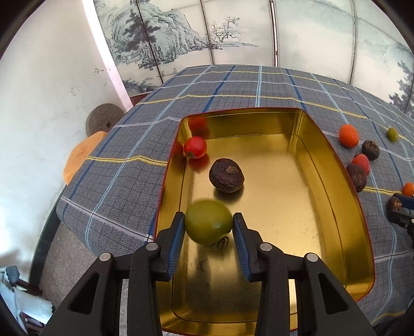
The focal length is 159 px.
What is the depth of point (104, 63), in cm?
106.0
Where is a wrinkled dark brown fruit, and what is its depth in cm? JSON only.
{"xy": [226, 175], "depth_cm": 16.4}
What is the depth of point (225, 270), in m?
0.129
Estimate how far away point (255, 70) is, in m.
0.454
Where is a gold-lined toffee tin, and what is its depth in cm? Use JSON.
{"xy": [336, 165], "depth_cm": 12.5}
